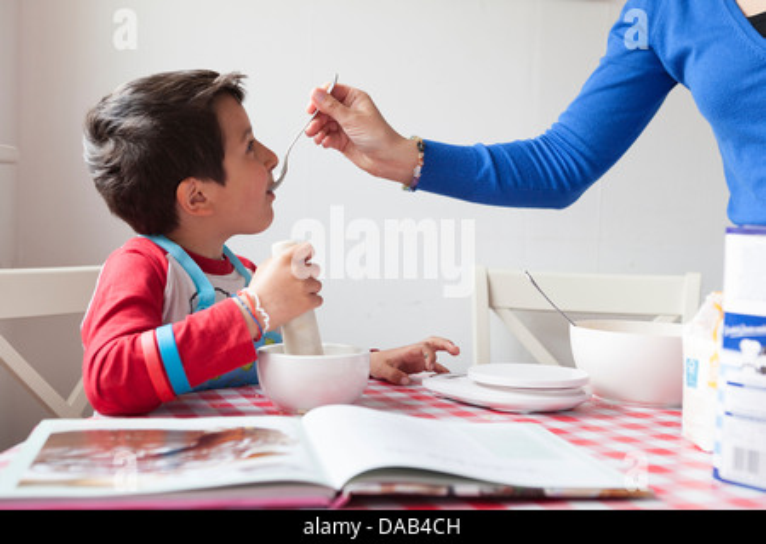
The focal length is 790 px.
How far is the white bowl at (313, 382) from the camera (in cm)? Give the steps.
Opposite edges: (257, 376), (369, 376)
Physical size ~ 11.6 cm
Size in the image = 369 - 257 = 112 px
Distance = focal length * physical size / size in the image = 790 * 11.6 / 112 = 81.8 cm
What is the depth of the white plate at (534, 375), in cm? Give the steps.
Opposite edges: (467, 374), (588, 378)
Physical size ~ 14.2 cm
Size in the image = sqrt((588 - 467)**2 + (378 - 374)**2) = 121 px
Distance = focal length * physical size / size in the image = 790 * 14.2 / 121 = 92.7 cm
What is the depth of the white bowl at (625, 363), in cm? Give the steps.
Opposite edges: (573, 360), (683, 360)
Physical size ~ 12.8 cm
Size in the image = 683 - 573 = 110 px
Distance = focal length * physical size / size in the image = 790 * 12.8 / 110 = 91.9 cm
